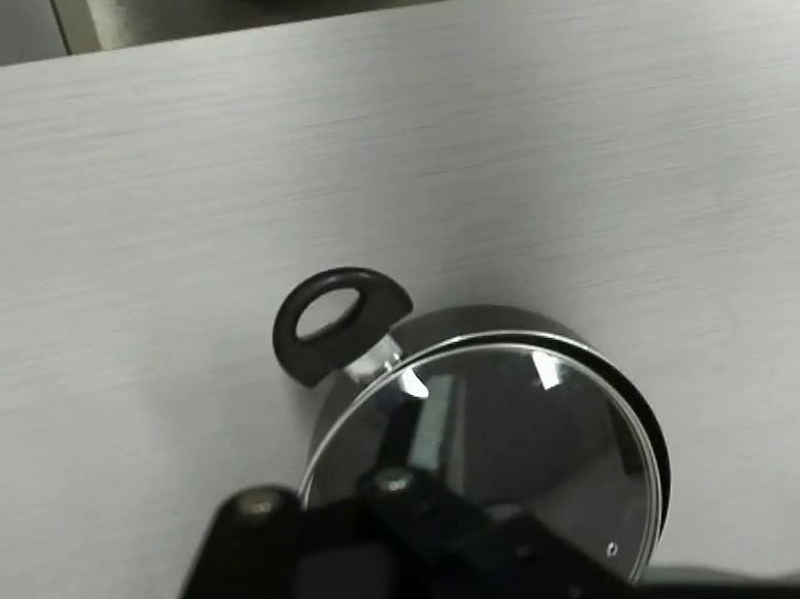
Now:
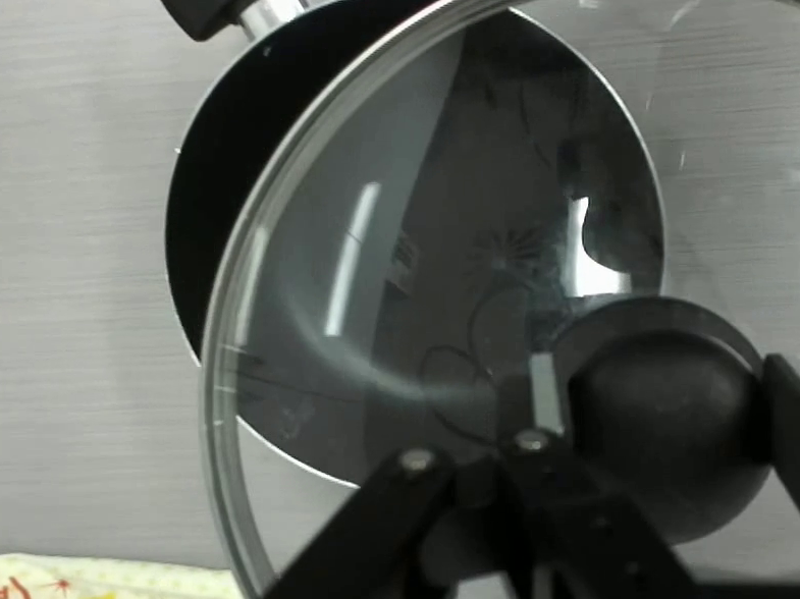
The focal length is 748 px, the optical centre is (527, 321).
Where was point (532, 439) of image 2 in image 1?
on the gripper
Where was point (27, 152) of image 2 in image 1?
[76, 451]
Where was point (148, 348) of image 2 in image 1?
hidden
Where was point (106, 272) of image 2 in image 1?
[170, 535]
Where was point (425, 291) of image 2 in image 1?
out of view
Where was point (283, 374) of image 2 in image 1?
out of view
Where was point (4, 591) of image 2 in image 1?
out of view
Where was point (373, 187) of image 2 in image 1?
hidden
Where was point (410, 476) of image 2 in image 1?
on the gripper
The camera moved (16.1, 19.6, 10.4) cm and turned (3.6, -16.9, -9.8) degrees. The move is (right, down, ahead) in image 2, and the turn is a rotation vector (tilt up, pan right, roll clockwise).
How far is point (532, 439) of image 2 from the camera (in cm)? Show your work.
In image 1: it moves with the camera, so can't triangulate
Depth: about 12.7 cm
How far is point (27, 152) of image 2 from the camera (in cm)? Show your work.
In image 1: (76, 451)
Lens distortion: small
Corrected for the turn = (76, 451) rotated by (-3.6, 16.9, 9.8) degrees = (318, 429)
Shift in x = 318 - 27 = 291 px
Pixels from centre = 318 - 527 = -209 px
Depth = (focal length * move right - pixels from centre * move ahead) / shift = (748 * 16.1 - (-209) * 10.4) / 291 = (12042.8 - (-2173.6)) / 291 = 14216.4 / 291 = 48.9 cm
